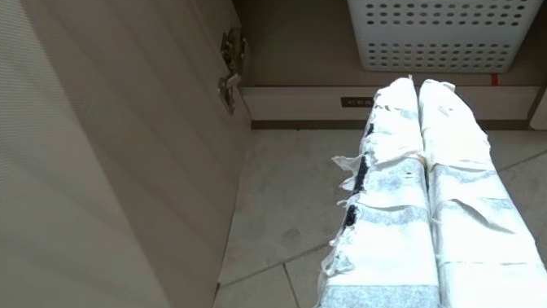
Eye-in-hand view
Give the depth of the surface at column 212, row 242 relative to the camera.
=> The depth is 65.4 centimetres.
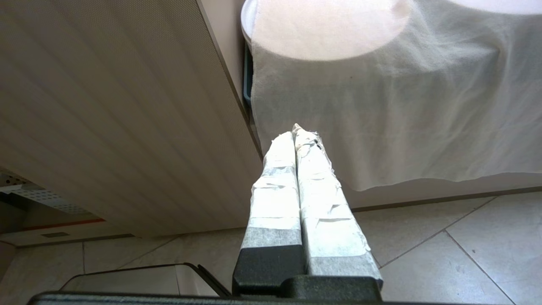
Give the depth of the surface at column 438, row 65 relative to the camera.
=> The depth is 32.7 centimetres.
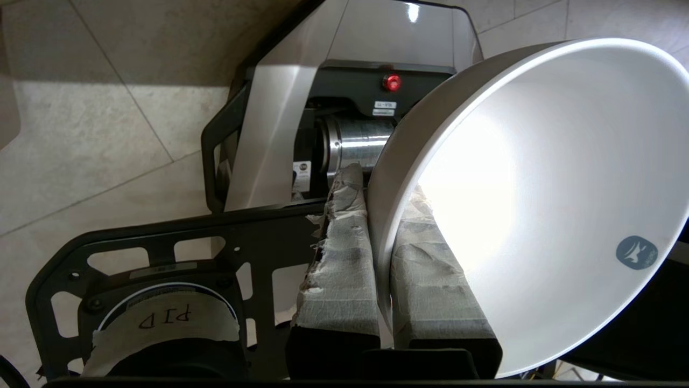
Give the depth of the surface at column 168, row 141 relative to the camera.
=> The depth is 69.0 centimetres.
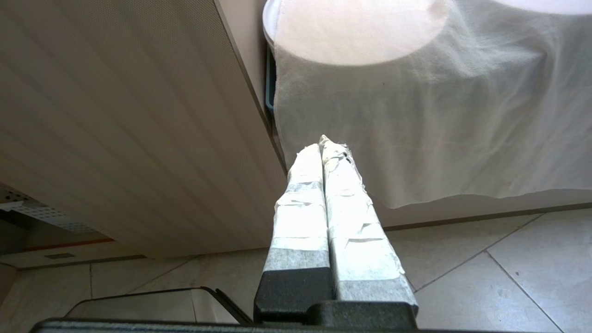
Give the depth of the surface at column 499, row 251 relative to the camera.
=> The depth is 61.8 centimetres.
